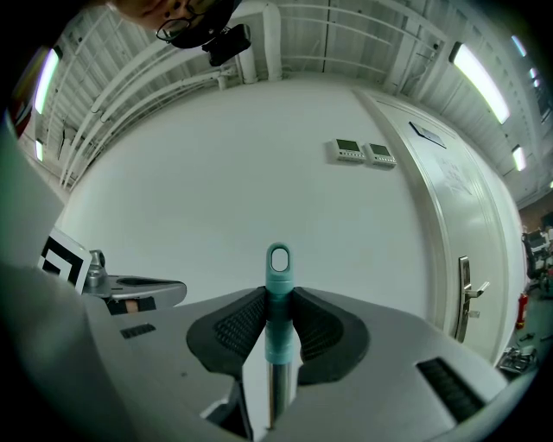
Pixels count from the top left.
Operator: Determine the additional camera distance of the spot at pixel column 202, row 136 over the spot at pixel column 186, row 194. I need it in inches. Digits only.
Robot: 3.6
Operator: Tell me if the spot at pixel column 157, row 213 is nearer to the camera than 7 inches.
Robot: No
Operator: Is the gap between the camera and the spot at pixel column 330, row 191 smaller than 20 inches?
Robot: Yes
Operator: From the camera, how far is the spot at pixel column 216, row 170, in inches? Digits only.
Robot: 13.4
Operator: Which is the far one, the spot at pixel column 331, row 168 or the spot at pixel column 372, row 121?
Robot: spot at pixel column 372, row 121
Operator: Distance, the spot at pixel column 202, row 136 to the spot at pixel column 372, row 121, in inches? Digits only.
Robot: 27.5
